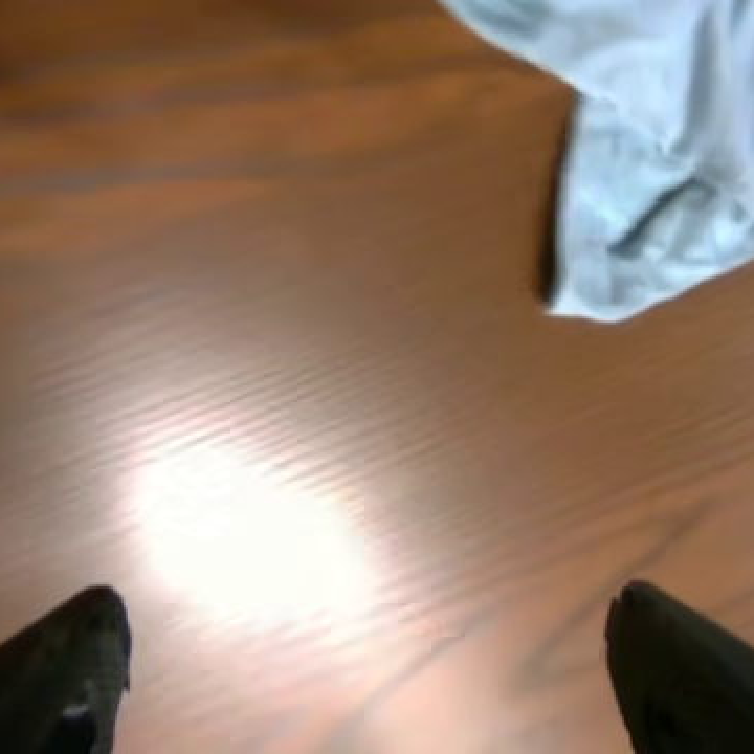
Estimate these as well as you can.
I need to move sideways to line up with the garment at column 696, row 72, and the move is 103 mm right.
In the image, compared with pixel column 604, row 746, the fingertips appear higher.
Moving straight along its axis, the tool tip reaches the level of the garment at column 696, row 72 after 163 mm.
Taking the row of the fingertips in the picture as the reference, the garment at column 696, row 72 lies above it.
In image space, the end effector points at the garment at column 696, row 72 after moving up.
